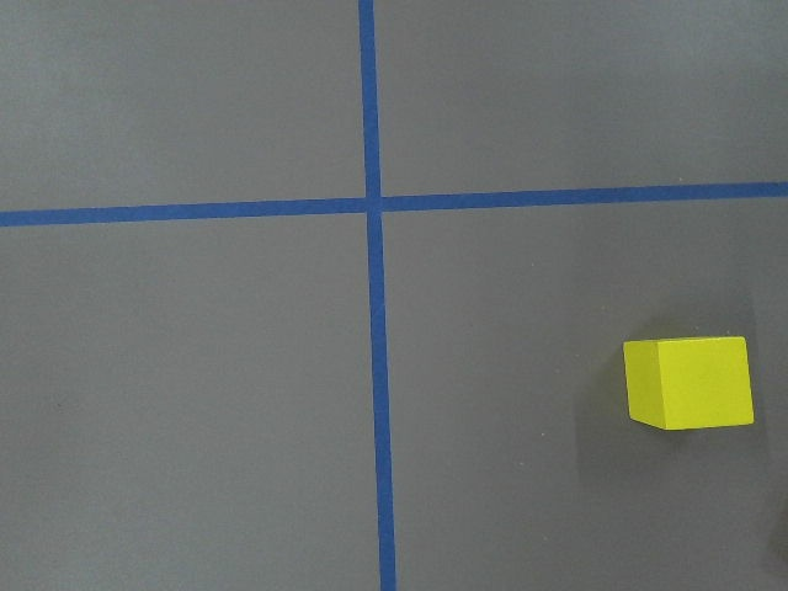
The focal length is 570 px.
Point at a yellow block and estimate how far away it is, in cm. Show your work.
Position in the image: (685, 382)
Edge pixels: (685, 338), (691, 428)
Size in pixels = √((691 − 685)² + (428 − 338)²) = 90 px
True size ≈ 5.0 cm
Depth = focal length × true size / size in pixels = 570 × 5.0 / 90 = 31.7 cm
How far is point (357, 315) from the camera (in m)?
0.372
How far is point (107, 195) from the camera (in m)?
0.378
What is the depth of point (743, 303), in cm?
37.3
